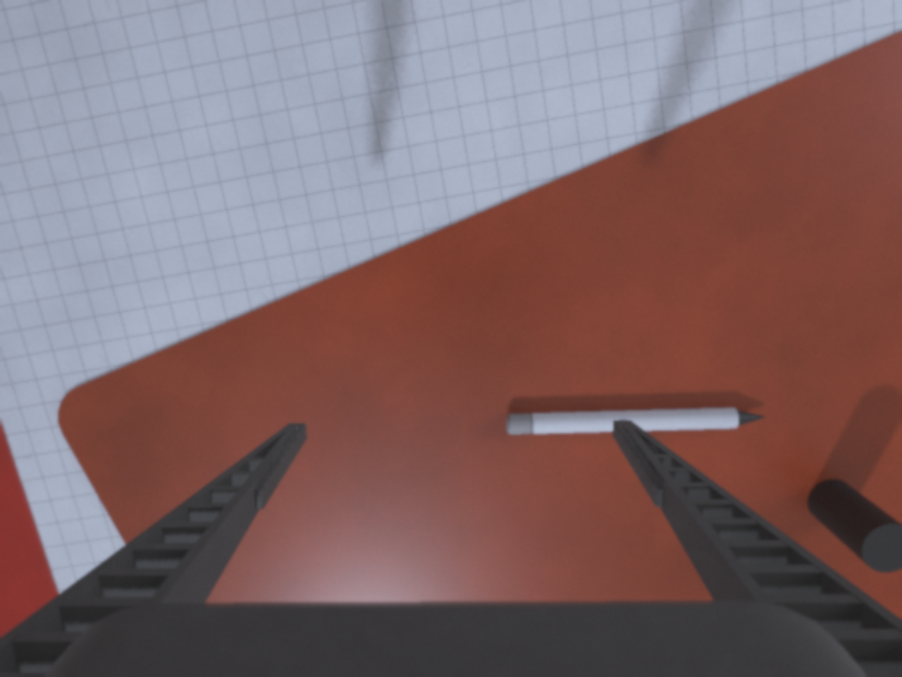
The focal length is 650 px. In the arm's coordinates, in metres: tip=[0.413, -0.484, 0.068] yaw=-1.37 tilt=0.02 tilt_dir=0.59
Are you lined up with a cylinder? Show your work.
Cylinder: pixel (859, 523)
Going straight down, the gripper lands at: (460, 367)
Gap right in the picture: about 0.136 m
Gap up in the picture: about -0.049 m
Picture right, in the arm's axes = (cos(yaw), sin(yaw)) = (cos(-1.37), sin(-1.37)) = (0.199, -0.980)
Picture up, in the arm's axes = (-sin(yaw), cos(yaw)) = (0.980, 0.199)
Move = gap right * picture right + gap up * picture up = 0.136 * (0.199, -0.980) + (-0.049) * (0.980, 0.199) = (-0.021, -0.143) m
Goal = tip + move = (0.413, -0.484) + (-0.021, -0.143) = (0.392, -0.627) m
Distance to move = sqrt((-0.021)^2 + (-0.143)^2) = 0.145 m
Lined up (within 0.02 m)? 0.145 >= 0.02, so no
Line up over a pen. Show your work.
Pen: pixel (640, 416)
Going straight down, the gripper lands at: (460, 367)
Gap right in the picture: about 0.066 m
Gap up in the picture: about -0.017 m
Picture right, in the arm's axes = (cos(yaw), sin(yaw)) = (cos(-1.37), sin(-1.37)) = (0.199, -0.980)
Picture up, in the arm's axes = (-sin(yaw), cos(yaw)) = (0.980, 0.199)
Move = gap right * picture right + gap up * picture up = 0.066 * (0.199, -0.980) + (-0.017) * (0.980, 0.199) = (-0.004, -0.068) m
Goal = tip + move = (0.413, -0.484) + (-0.004, -0.068) = (0.409, -0.552) m
Distance to move = sqrt((-0.004)^2 + (-0.068)^2) = 0.068 m
Lined up before moving (within 0.02 m)? 0.068 >= 0.02, so no
